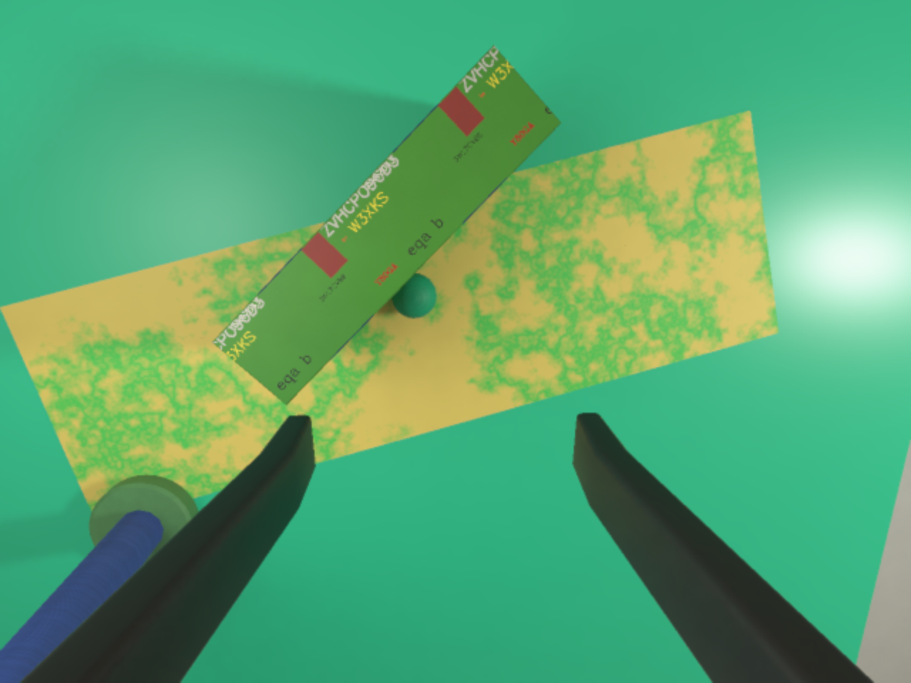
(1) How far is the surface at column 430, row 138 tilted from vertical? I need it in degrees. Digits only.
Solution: 90
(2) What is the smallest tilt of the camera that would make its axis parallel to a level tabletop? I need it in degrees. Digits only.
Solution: 77
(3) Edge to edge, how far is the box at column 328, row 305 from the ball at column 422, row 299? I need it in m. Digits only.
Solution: 0.006
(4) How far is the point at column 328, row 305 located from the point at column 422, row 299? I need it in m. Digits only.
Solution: 0.153
